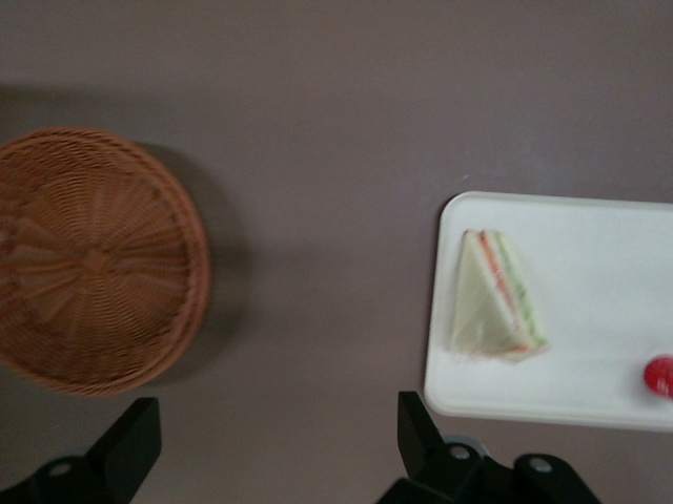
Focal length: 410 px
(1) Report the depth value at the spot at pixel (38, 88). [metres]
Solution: Approx. 0.468 m
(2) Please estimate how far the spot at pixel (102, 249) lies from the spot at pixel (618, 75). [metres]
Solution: Approx. 0.612 m
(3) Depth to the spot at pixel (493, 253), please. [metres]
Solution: Approx. 0.464 m
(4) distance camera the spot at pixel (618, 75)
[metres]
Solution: Approx. 0.441 m
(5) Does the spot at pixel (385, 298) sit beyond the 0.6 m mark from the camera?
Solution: Nope
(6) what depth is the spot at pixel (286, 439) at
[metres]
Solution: Approx. 0.505 m
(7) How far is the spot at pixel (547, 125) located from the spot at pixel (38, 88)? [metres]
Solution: Approx. 0.580 m
